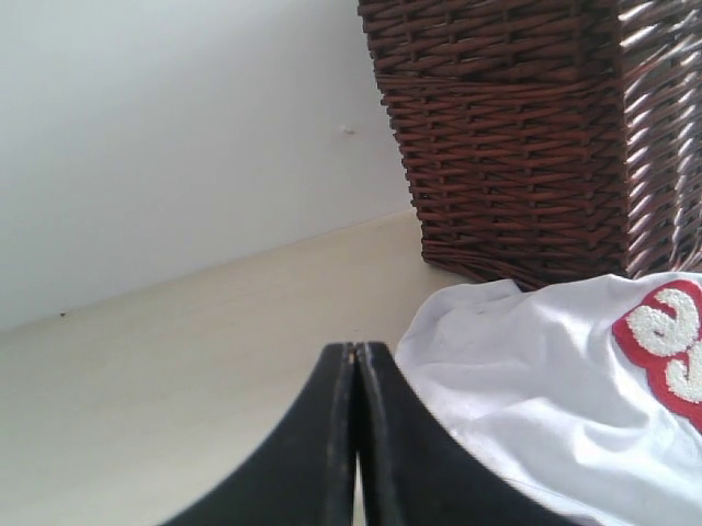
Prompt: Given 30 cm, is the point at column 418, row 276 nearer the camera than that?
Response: no

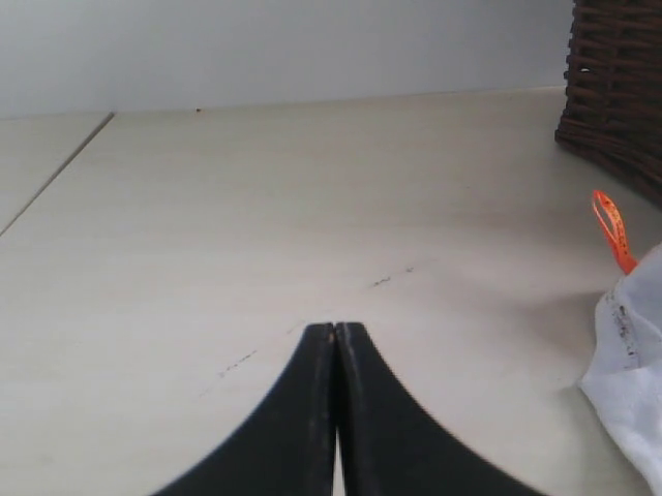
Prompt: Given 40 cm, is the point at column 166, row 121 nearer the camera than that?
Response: no

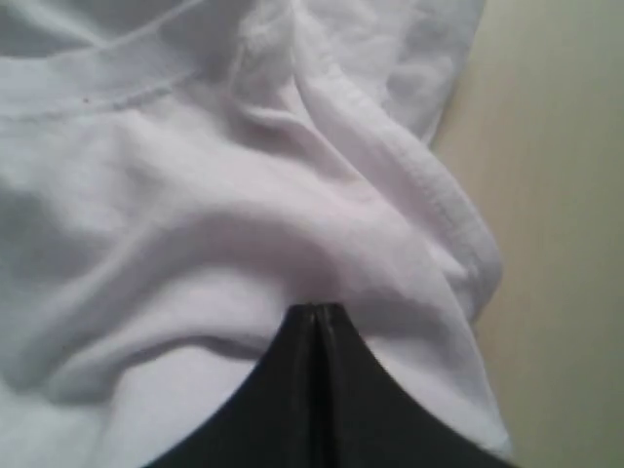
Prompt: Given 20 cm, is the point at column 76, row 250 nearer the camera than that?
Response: yes

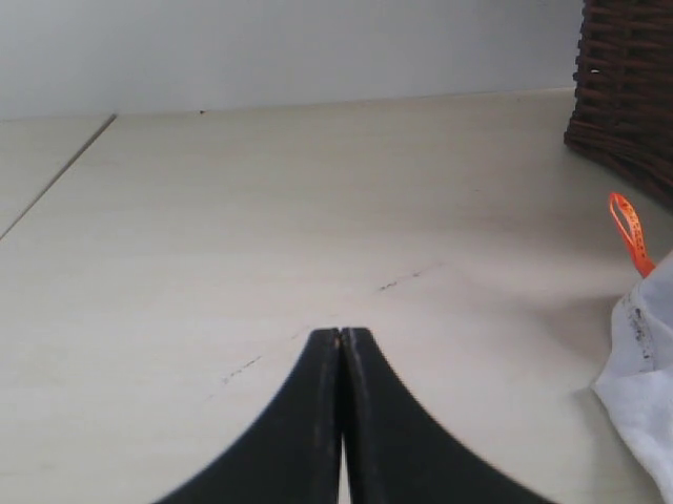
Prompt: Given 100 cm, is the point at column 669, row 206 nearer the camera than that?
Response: yes

